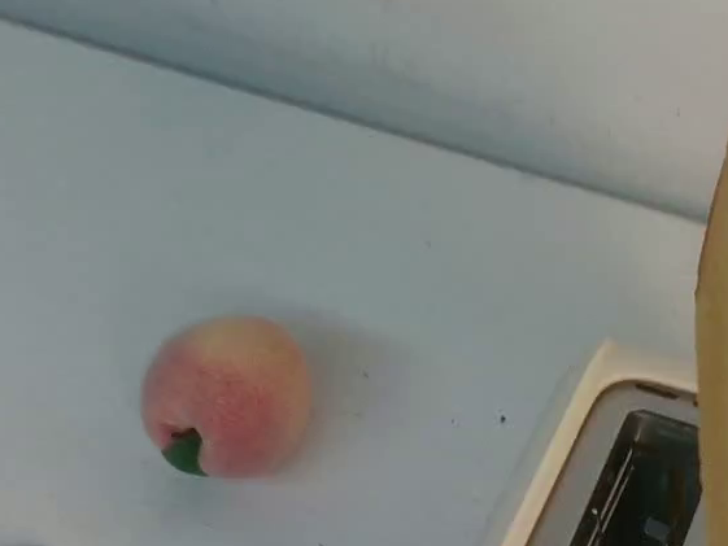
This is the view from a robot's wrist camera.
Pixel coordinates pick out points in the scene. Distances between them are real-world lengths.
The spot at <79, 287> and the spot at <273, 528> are 209 mm apart.
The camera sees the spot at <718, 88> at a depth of 541 mm.
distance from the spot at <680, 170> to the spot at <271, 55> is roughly 256 mm
